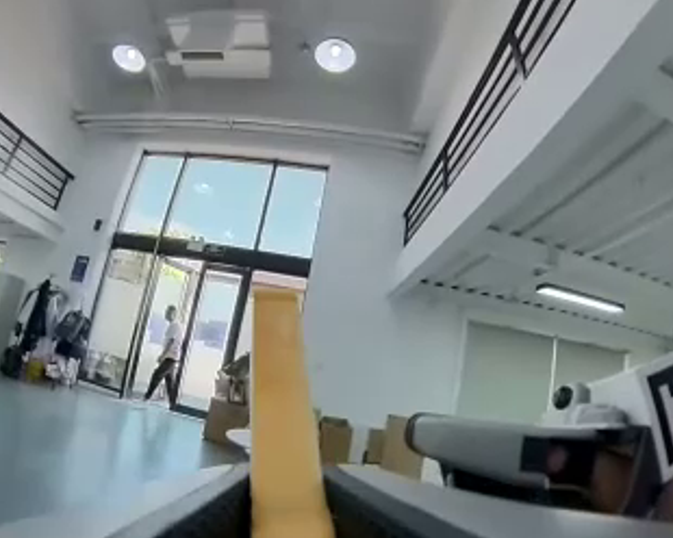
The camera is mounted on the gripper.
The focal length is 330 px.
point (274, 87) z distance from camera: 519.6cm
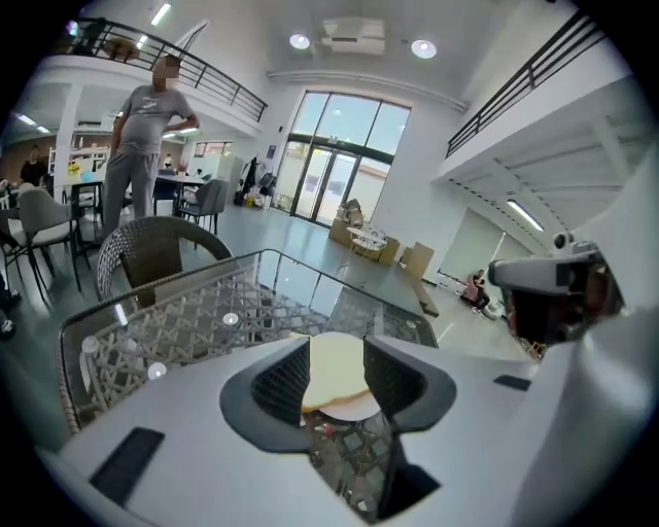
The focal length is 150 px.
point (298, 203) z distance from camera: 477.0cm
